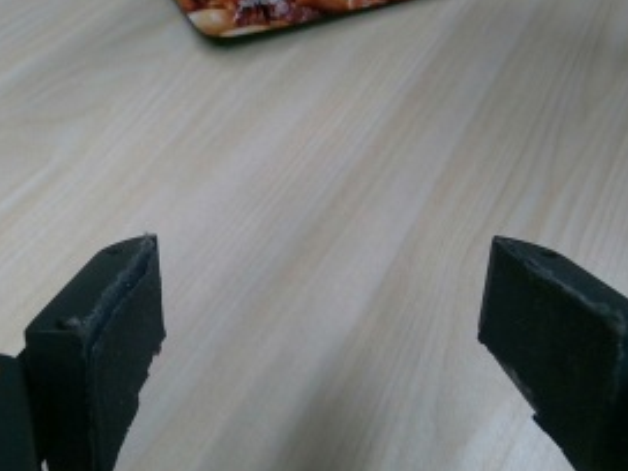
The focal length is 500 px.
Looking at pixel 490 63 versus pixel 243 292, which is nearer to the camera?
pixel 243 292

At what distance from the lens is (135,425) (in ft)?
0.427

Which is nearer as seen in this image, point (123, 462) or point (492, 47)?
point (123, 462)

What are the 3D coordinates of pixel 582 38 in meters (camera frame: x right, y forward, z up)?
(0.126, 0.243, 0.093)

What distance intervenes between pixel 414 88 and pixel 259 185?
83mm

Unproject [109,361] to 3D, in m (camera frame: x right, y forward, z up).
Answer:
(-0.029, 0.070, -0.018)

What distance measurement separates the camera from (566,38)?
0.242 metres

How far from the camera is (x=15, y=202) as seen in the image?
0.541 ft

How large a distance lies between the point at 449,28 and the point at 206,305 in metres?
0.175

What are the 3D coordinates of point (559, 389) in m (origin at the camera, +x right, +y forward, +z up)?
(0.039, 0.081, -0.024)

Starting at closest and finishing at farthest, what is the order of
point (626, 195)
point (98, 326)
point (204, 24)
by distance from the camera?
point (98, 326) → point (626, 195) → point (204, 24)

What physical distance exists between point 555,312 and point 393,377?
71 mm

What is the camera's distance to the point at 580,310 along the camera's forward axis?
0.077m

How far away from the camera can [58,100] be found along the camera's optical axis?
192mm

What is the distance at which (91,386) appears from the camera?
64mm

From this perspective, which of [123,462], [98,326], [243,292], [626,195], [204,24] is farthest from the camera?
[204,24]

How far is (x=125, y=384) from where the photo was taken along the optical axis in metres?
0.076

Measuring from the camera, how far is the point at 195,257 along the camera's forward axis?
6.30 inches

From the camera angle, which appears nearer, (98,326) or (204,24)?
(98,326)

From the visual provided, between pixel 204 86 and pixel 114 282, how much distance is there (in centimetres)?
14.6

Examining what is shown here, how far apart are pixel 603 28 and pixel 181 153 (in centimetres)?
21.1

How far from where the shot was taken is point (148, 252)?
0.089 m

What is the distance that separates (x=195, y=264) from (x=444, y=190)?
0.304 ft
